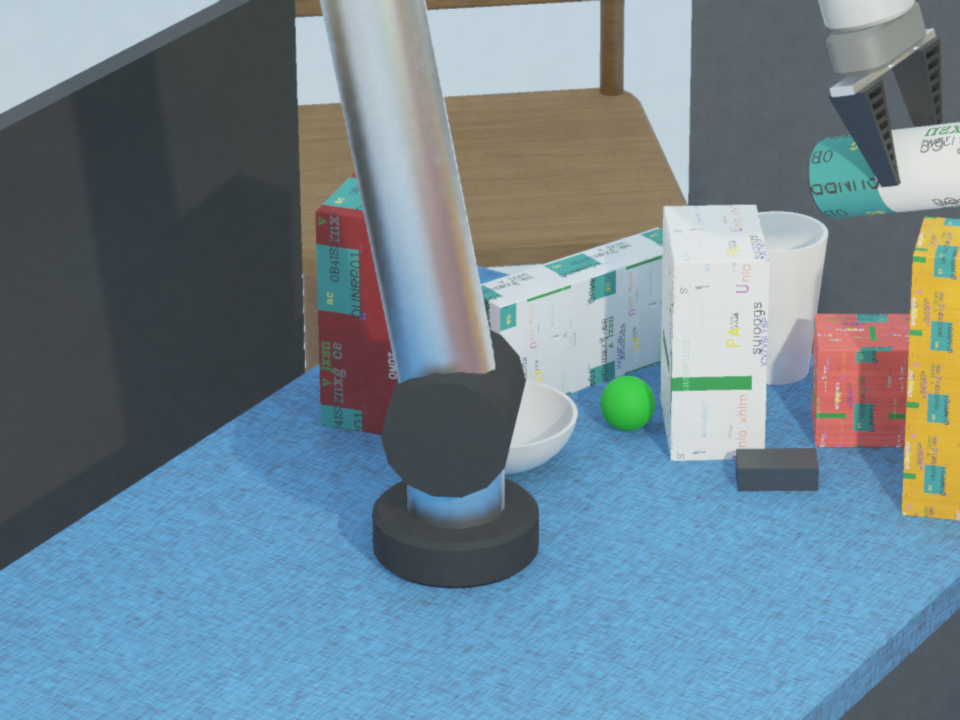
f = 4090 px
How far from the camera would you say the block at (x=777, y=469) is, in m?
2.87 m

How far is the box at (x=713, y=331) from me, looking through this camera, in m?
2.87 m

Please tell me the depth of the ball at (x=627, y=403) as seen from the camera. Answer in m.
2.94 m

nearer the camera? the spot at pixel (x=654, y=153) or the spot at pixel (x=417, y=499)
the spot at pixel (x=417, y=499)

